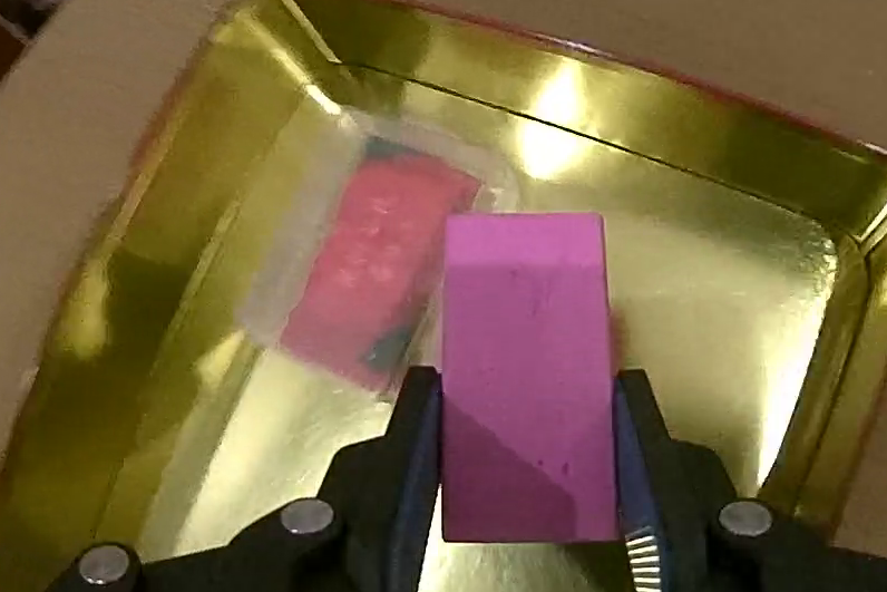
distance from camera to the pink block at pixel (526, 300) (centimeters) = 12
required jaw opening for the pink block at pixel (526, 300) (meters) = 0.03
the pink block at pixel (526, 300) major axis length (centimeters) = 6
